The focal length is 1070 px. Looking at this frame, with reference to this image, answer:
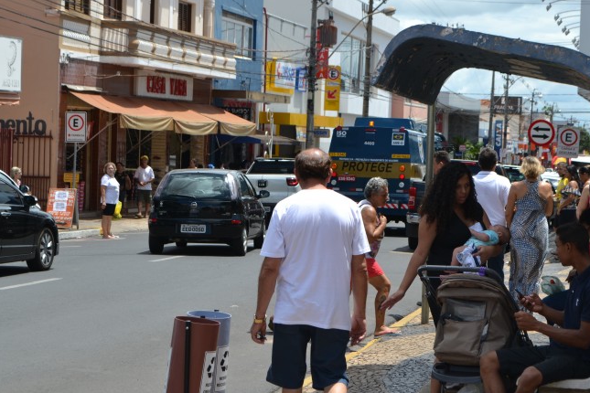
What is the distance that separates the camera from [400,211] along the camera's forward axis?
26657 mm

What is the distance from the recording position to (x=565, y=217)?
15.0m

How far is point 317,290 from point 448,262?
67.0 inches

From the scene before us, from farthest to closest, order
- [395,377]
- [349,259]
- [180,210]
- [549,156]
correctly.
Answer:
[549,156] → [180,210] → [395,377] → [349,259]

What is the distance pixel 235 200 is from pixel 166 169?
17.5 metres

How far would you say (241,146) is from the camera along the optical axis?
45.6 metres

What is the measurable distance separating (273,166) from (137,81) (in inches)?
264

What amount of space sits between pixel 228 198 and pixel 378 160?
7904 millimetres

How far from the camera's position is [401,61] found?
29.2 ft

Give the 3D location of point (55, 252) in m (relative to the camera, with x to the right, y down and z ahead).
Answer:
(-3.96, 0.93, 17.79)

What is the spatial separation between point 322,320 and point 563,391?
153cm

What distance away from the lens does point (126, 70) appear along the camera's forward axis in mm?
33679

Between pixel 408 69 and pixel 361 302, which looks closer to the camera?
pixel 361 302

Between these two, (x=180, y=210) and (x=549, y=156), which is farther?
(x=549, y=156)

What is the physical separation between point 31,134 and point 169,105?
5741 millimetres

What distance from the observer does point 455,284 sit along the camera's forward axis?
643cm

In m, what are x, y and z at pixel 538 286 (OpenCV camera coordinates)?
(2.68, 0.99, 11.74)

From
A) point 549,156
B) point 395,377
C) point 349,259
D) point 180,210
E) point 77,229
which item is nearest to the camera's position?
point 349,259

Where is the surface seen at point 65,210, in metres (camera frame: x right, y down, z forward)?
(-5.71, 0.35, 26.78)

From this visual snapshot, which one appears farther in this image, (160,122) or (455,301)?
(160,122)

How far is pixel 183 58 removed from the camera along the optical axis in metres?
35.7

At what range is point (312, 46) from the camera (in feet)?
127

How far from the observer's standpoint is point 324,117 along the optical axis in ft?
177
